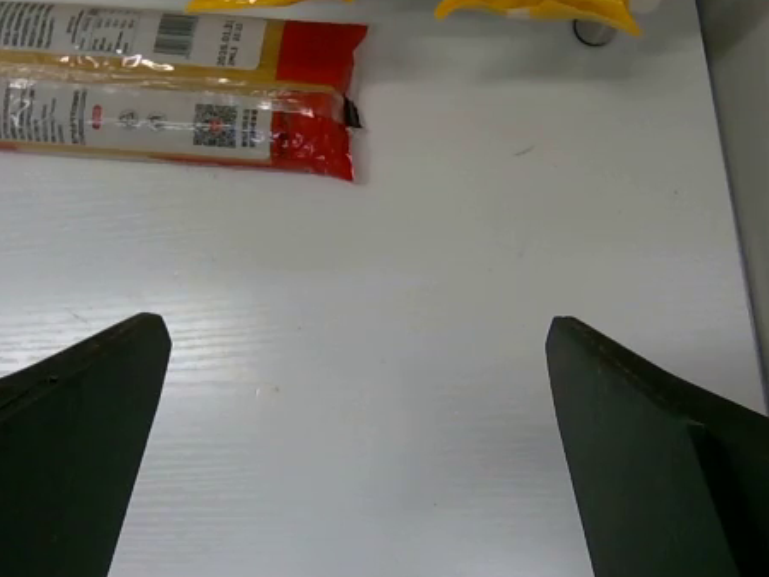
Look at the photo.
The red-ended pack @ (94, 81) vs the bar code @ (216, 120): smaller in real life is the bar code.
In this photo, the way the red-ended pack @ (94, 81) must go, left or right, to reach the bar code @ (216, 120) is right.
